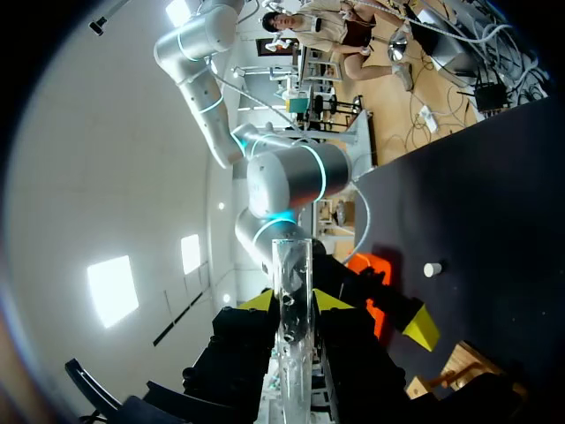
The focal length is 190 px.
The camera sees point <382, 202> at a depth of 448 millimeters.
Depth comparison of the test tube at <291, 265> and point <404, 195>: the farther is point <404, 195>.
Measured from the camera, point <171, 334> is 1905 millimeters away.
